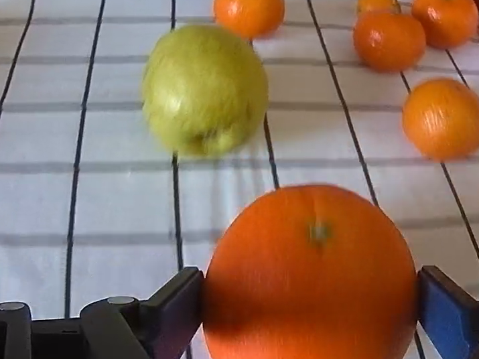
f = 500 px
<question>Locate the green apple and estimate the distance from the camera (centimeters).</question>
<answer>206,90, 20.0 centimeters</answer>
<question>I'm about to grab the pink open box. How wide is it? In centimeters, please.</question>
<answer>no pink open box in this image</answer>
